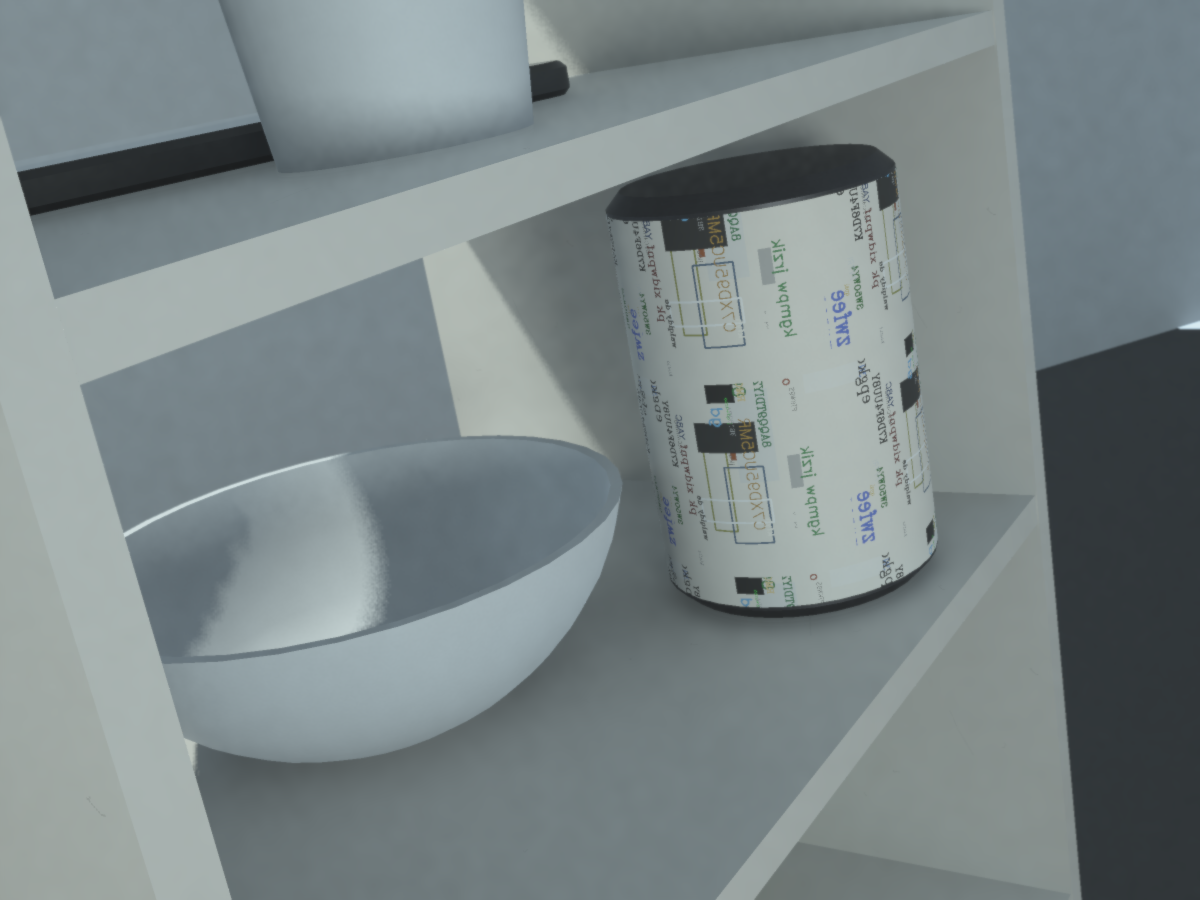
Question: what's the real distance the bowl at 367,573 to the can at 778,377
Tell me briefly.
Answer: The distance is about 13.7 cm.

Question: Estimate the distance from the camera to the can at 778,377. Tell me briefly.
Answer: 33.6 cm from the camera.

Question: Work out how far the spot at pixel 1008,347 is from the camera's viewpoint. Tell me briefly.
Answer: Roughly 39.8 cm from the viewpoint.

